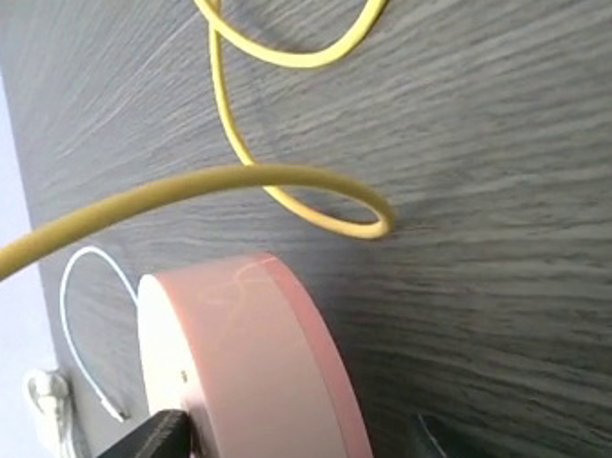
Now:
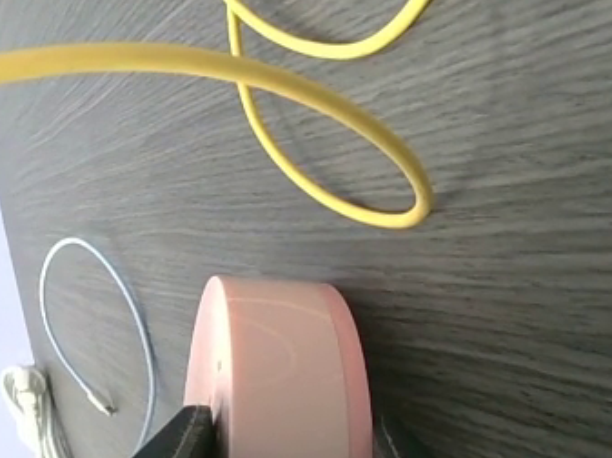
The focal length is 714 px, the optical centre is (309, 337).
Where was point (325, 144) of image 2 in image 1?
[301, 158]
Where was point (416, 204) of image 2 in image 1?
[371, 215]
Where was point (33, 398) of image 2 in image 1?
[54, 403]
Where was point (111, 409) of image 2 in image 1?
[124, 415]
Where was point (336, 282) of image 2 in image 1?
[310, 289]
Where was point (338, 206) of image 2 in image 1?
[312, 216]
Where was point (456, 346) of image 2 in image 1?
[408, 349]
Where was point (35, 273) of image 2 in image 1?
[57, 281]
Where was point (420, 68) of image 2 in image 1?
[374, 89]
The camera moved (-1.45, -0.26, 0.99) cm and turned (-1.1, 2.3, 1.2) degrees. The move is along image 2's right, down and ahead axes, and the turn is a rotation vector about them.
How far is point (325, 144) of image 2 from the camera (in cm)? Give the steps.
Same point in image 1: (301, 158)
Lens distortion: small
Corrected for the turn = (301, 158) rotated by (1.1, -2.3, -1.2) degrees = (268, 144)
Disparity in x = 268 - 325 = -57 px
Pixels from centre = 268 - 309 = -41 px
Depth = (focal length · move right - pixels from centre · move ahead) / disparity = (714 · (-1.45) - (-41) · 0.99) / (-57) = (-1035.3 - (-40.59)) / (-57) = -994.71 / (-57) = 17.5 cm
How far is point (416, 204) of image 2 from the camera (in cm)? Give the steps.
Same point in image 1: (371, 215)
Lens distortion: small
Corrected for the turn = (371, 215) rotated by (1.1, -2.3, -1.2) degrees = (340, 200)
Disparity in x = 340 - 416 = -76 px
Pixels from centre = 340 - 309 = 31 px
Depth = (focal length · move right - pixels from centre · move ahead) / disparity = (714 · (-1.45) - 31 · 0.99) / (-76) = (-1035.3 - 30.69) / (-76) = -1065.99 / (-76) = 14.0 cm
